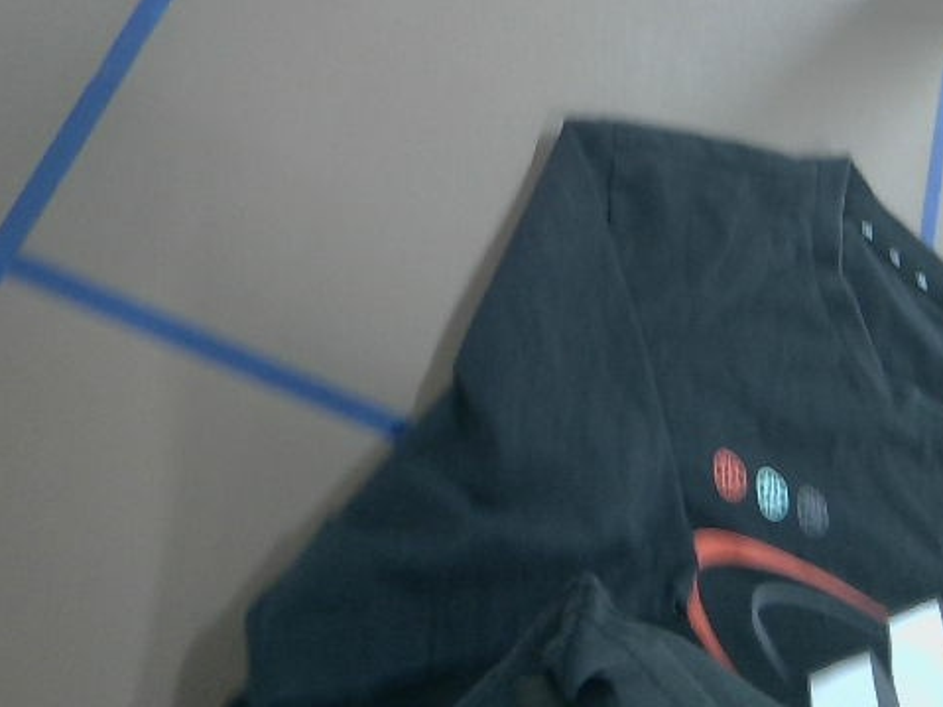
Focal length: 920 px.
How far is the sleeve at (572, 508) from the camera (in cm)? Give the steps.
Real size ≈ 13.1 cm
Edge pixels: (428, 414), (686, 583)
Size in pixels = √((686 - 428)² + (583 - 414)²) = 308 px
Distance = focal length · real size / size in pixels = 920 · 13.1 / 308 = 39.1 cm
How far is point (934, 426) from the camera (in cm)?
45.6
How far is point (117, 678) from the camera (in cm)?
30.3
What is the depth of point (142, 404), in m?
0.331
